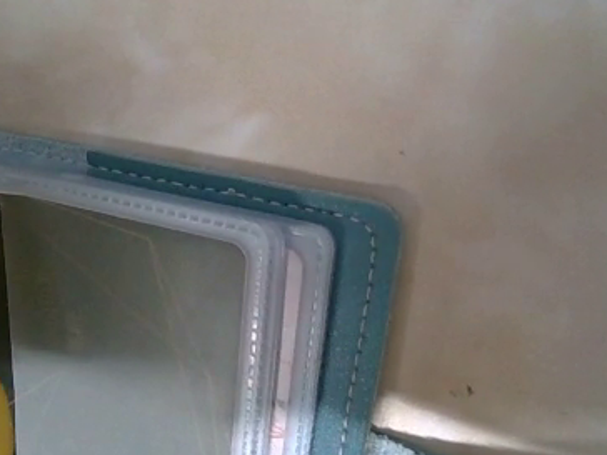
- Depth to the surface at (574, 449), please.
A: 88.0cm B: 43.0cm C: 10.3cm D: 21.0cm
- C
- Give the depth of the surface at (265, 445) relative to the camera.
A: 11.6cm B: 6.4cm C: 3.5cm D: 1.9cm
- A
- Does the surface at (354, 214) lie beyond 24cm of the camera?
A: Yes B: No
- B
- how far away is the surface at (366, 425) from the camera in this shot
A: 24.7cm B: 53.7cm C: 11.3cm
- C
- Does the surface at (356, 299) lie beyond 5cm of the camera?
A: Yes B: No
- A
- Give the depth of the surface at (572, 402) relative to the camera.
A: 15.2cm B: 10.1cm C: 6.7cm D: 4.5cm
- B
